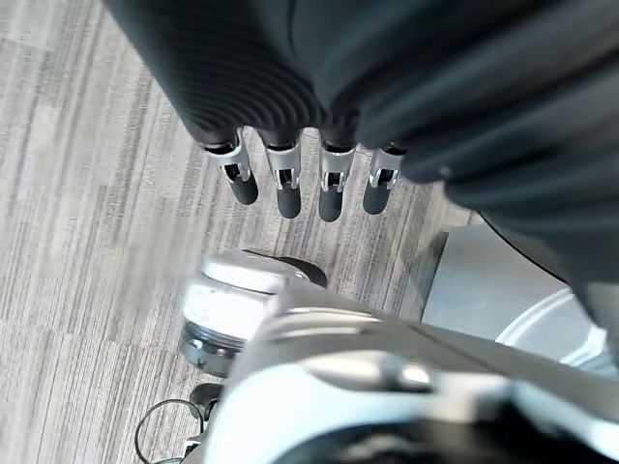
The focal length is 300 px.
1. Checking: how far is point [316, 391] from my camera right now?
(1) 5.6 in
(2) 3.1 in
2
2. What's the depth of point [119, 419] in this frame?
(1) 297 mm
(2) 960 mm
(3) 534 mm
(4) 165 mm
3
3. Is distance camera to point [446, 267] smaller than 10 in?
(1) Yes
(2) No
2
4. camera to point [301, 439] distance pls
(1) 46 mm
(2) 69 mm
2
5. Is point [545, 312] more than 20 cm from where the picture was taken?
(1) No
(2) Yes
2
